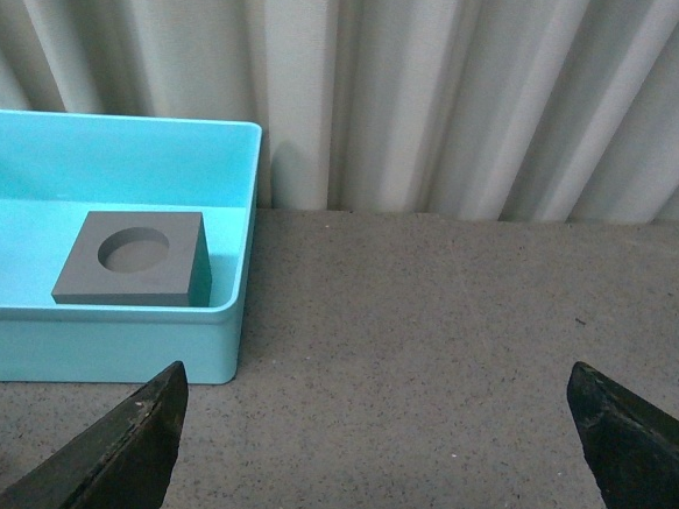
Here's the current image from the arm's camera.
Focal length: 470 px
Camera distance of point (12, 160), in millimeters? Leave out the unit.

461

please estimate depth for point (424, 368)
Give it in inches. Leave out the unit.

15.0

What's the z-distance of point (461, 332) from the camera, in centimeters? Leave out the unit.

41.6

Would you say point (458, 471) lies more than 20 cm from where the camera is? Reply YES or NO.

YES

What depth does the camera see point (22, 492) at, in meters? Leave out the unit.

0.062

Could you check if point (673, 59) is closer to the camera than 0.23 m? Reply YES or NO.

NO

